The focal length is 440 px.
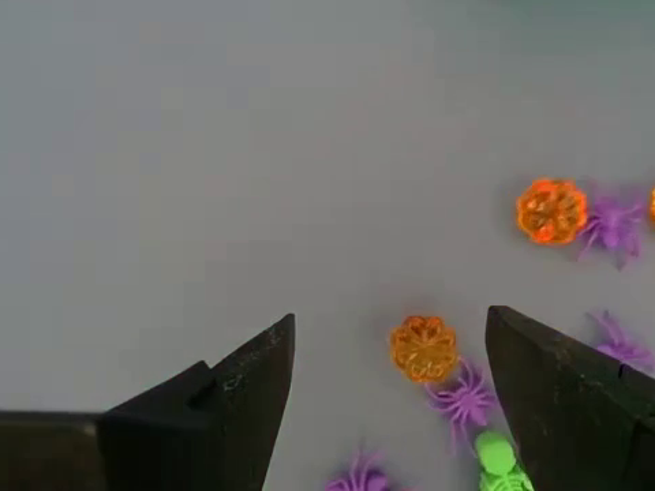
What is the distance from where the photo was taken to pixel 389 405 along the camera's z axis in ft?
0.509

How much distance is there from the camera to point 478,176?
159mm

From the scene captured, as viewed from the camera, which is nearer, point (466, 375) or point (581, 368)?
point (581, 368)

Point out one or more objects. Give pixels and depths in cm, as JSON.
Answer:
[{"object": "green skeleton", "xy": [497, 468], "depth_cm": 14.3}, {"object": "orange pumpkin", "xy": [425, 348], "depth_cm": 14.7}]

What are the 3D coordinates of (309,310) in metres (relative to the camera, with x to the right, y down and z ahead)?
(-0.006, 0.023, 0.157)

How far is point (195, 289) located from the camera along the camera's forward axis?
0.157m

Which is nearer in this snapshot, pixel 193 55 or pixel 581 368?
pixel 581 368

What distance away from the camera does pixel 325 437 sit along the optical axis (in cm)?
15.5

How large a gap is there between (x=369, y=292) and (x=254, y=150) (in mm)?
65

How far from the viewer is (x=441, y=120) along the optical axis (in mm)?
159

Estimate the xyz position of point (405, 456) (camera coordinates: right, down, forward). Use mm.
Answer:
(28, 75, 155)

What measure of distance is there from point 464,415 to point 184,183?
12.9cm

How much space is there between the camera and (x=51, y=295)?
15.7cm

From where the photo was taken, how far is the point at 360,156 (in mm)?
159

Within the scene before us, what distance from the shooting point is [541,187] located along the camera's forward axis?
5.93 inches

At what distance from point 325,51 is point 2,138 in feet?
0.391

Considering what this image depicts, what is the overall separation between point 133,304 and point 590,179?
17.1cm
